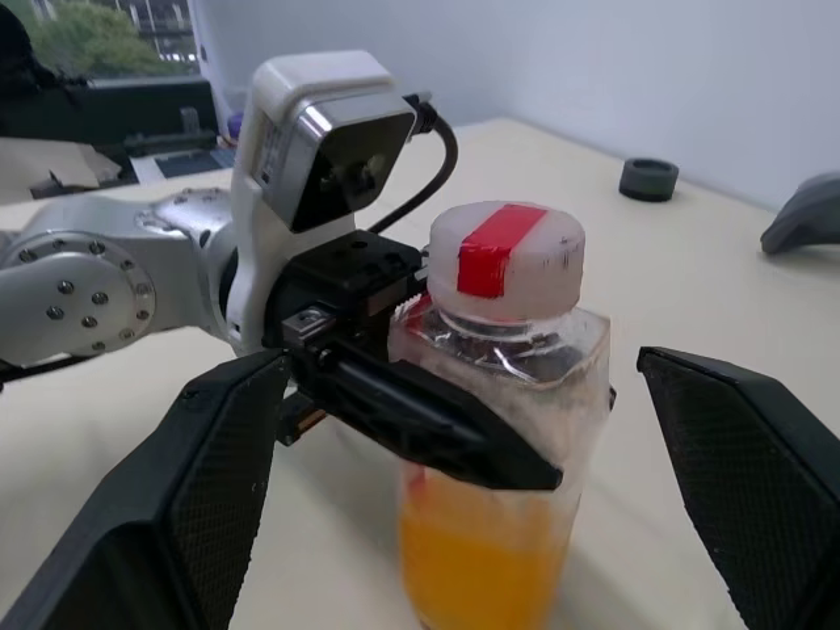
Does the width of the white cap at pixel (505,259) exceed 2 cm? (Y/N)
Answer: Y
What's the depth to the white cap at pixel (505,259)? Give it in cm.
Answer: roughly 11.3 cm
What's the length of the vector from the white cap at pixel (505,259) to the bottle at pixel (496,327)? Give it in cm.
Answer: roughly 1.9 cm
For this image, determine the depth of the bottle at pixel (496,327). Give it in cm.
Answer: roughly 12.4 cm
